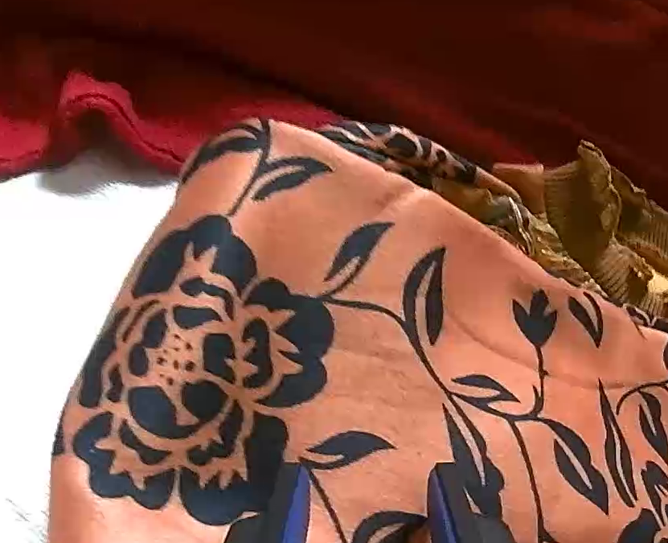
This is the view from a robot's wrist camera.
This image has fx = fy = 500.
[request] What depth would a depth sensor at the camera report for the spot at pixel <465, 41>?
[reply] roughly 0.233 m
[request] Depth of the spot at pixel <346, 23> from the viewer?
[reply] roughly 0.227 m
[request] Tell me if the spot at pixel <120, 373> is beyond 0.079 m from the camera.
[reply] yes
